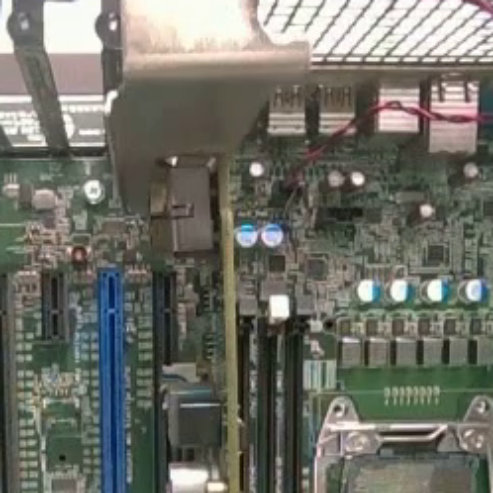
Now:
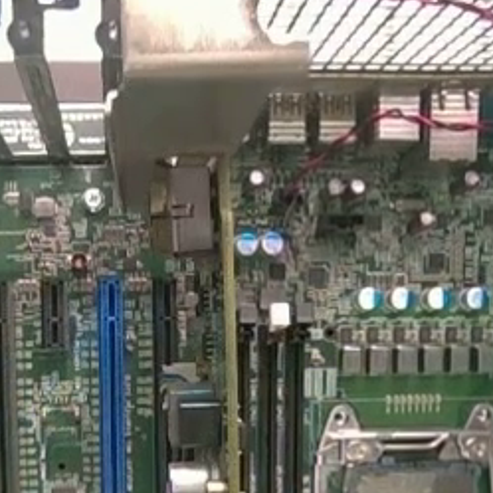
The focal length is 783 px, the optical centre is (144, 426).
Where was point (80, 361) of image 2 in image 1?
[80, 353]
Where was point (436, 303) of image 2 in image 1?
[435, 296]
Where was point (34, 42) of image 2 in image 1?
[34, 33]
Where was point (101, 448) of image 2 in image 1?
[101, 440]
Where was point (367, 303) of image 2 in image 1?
[366, 296]
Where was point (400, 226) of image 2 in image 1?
[400, 218]
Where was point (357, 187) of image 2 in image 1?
[356, 179]
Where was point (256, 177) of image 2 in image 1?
[256, 168]
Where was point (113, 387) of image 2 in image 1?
[113, 379]
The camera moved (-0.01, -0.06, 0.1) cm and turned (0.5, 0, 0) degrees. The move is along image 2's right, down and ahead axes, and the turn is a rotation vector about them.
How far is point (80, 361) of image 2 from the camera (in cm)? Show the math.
Match in image 1: (80, 353)
Lens distortion: small
With the camera's turn undone = (80, 353) rotated by (-0.5, 0, 0) degrees = (80, 360)
Disparity in y = 360 - 361 = -1 px, too small to triangulate
Depth by eye: about 29.2 cm
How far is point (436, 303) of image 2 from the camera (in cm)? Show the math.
Match in image 1: (435, 296)
Lens distortion: small
With the camera's turn undone = (435, 296) rotated by (-0.5, 0, 0) degrees = (435, 303)
Disparity in x = 435 - 436 = -1 px, too small to triangulate
Depth by eye: about 29.0 cm
